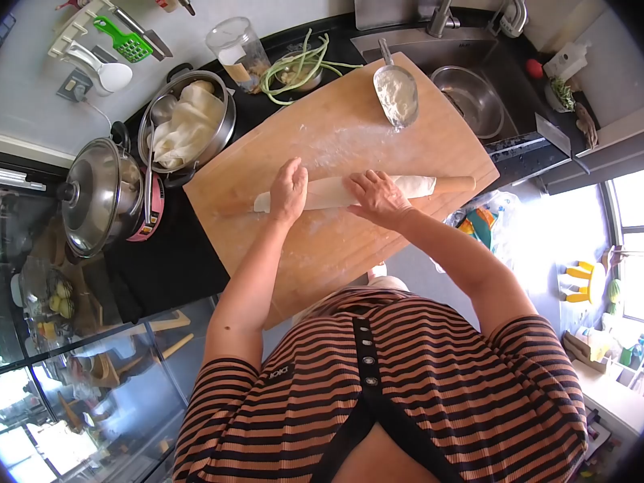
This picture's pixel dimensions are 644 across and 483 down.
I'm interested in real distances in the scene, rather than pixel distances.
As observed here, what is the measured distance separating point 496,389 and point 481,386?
15 mm

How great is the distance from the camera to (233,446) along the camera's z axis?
13.8 cm

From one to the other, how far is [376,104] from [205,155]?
0.393m

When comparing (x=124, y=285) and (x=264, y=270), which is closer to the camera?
(x=264, y=270)

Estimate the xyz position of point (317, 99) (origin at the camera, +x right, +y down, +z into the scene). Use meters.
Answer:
(-0.008, -0.320, 0.498)

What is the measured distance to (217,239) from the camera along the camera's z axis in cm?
51.7

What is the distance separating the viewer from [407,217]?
38.6 centimetres

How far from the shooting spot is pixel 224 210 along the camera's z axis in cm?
50.8

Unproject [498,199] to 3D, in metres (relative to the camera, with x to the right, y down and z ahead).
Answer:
(0.439, -0.104, 0.496)

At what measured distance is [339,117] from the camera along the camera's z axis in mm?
490

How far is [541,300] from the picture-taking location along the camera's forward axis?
110.4cm

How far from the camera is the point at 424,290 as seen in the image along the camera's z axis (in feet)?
3.957

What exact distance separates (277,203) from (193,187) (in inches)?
10.26

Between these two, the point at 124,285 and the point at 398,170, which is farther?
the point at 124,285

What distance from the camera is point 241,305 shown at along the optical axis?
316 mm

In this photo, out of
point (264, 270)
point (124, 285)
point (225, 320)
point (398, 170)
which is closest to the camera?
point (225, 320)

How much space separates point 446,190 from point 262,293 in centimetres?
40.8

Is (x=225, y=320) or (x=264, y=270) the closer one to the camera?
(x=225, y=320)

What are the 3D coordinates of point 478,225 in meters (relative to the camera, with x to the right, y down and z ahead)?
(0.380, -0.039, 0.518)

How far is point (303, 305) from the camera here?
50.1cm

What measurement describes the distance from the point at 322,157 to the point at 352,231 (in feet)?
0.538

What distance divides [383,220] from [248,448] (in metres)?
0.370

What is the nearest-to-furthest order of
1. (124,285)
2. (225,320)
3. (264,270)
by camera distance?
(225,320) < (264,270) < (124,285)
